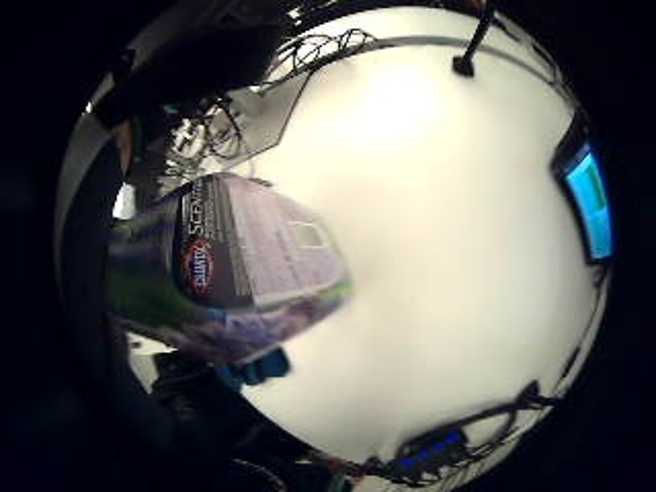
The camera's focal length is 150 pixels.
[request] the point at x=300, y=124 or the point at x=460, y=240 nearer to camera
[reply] the point at x=460, y=240
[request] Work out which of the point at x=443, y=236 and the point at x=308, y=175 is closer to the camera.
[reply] the point at x=443, y=236
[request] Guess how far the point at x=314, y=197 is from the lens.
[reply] around 17.7 centimeters
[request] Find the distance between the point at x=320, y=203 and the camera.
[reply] around 17.2 centimeters
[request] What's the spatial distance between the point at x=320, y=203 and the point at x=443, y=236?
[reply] around 12.8 centimeters
